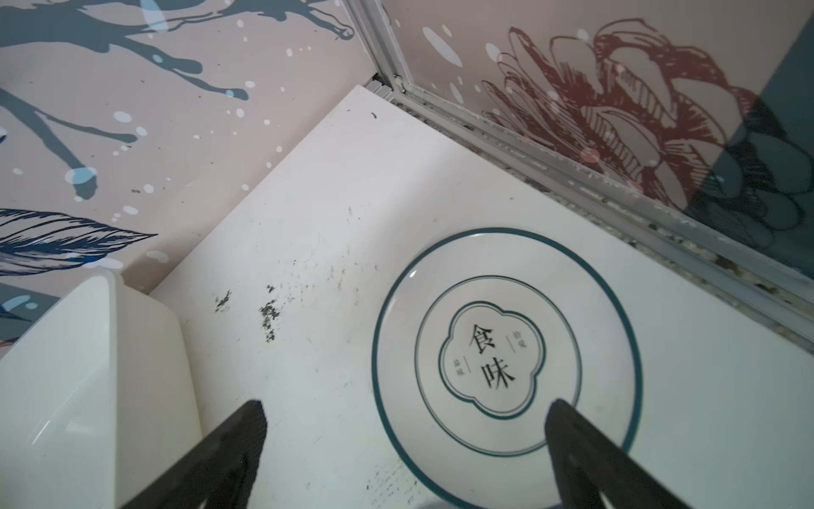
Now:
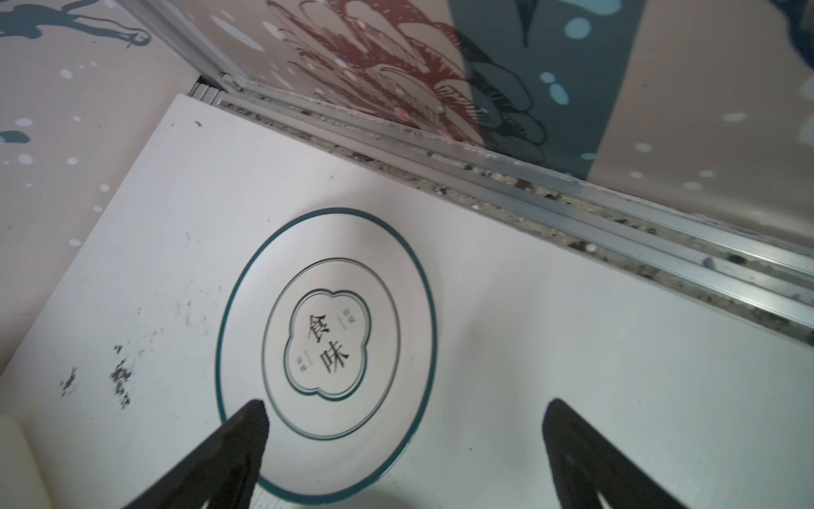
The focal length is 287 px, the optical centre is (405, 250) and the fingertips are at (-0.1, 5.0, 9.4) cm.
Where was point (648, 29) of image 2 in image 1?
out of view
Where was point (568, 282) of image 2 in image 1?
out of view
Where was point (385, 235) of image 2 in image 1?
[582, 273]
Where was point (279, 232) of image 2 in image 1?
[457, 236]
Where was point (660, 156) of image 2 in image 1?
out of view
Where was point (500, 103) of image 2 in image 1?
[755, 178]
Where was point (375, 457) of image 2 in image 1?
[540, 495]
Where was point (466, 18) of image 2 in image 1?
[782, 90]
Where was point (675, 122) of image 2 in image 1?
out of view
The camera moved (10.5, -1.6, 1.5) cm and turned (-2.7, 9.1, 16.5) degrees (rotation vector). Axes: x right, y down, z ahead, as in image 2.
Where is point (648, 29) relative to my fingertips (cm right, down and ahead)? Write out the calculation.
In image 1: out of view, so can't triangulate
Estimated depth ≈ 11.2 cm
Right of the camera ≈ 9.5 cm
Down from the camera ≈ -8.1 cm
Offset = (right, down, depth) - fingertips = (9.5, -8.1, 11.2) - (-0.1, 5.0, 9.4) = (9.6, -13.1, 1.8) cm
Between the fingers? no
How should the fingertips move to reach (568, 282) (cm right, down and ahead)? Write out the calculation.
In image 1: out of view, so can't triangulate
Estimated depth ≈ 16.8 cm
Right of the camera = (x - centre x) × depth / focal length = (568 - 405) × 16.8 / 287 = 9.5 cm
Down from the camera = (y - centre y) × depth / focal length = (282 - 250) × 16.8 / 287 = 1.9 cm
Offset = (right, down, depth) - fingertips = (9.5, 1.9, 16.8) - (-0.1, 5.0, 9.4) = (9.6, -3.1, 7.4) cm
Between the fingers? no
